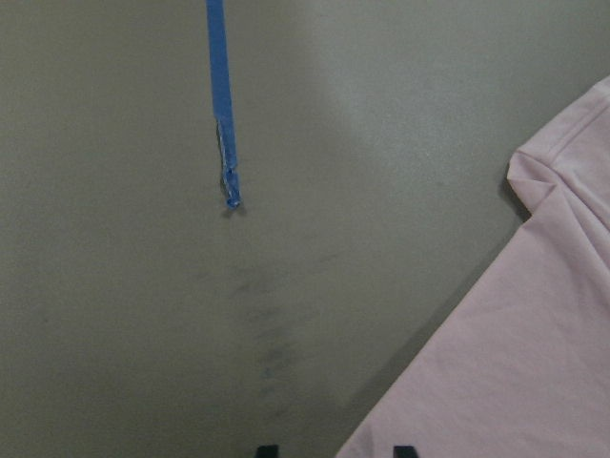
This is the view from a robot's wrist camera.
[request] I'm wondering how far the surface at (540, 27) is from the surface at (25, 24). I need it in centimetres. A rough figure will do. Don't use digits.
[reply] Thirty-one centimetres.
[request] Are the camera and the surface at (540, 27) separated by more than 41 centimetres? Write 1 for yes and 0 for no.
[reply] 0
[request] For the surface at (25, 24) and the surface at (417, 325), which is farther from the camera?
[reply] The surface at (25, 24).
